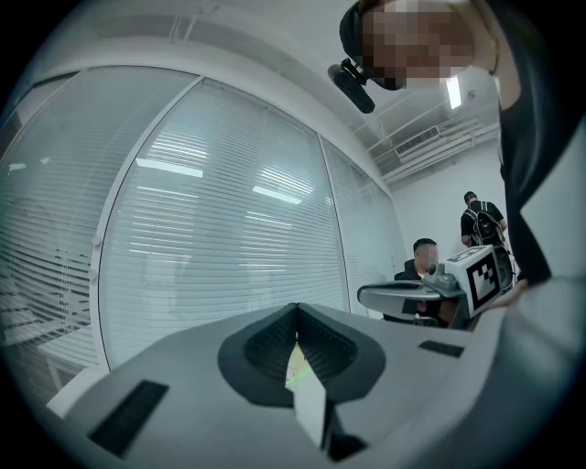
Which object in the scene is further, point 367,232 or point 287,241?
point 367,232

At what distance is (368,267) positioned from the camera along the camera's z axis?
3.474 feet

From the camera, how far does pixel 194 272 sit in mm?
379

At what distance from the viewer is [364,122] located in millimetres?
2027

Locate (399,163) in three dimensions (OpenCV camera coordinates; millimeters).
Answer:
(2505, -1665, 2580)

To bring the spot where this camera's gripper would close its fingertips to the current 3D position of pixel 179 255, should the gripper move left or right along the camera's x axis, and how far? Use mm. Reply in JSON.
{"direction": "left", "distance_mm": 371}

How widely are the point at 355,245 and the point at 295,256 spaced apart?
1.957 ft

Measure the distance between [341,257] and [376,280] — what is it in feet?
1.832

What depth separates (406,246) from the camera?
7.438ft

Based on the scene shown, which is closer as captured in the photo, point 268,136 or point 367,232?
point 268,136

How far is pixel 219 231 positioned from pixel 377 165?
3761 millimetres

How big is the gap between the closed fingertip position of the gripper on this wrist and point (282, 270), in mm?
486

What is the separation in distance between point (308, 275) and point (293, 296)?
131mm

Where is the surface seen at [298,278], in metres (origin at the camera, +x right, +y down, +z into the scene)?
(0.021, 0.203, 0.618)

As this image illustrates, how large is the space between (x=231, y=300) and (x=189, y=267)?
0.175 metres

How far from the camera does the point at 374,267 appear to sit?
114.1cm

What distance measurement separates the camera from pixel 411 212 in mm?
2314

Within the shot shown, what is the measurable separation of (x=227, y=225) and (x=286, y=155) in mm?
614

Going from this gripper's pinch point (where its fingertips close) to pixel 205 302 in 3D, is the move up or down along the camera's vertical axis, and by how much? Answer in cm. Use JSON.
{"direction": "down", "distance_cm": 16.7}

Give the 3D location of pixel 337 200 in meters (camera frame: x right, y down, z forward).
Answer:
(0.340, -0.262, 1.028)

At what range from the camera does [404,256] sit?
2.058m

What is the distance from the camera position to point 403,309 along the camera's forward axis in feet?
0.377

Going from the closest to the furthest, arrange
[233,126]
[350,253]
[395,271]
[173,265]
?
[173,265]
[233,126]
[350,253]
[395,271]

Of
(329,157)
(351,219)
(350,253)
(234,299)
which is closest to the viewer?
(234,299)

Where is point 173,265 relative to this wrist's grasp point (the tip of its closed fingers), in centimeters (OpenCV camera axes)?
(-38.0, 4.4, 23.4)

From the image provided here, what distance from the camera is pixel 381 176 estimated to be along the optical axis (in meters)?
2.697

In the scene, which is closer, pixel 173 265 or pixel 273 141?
pixel 173 265
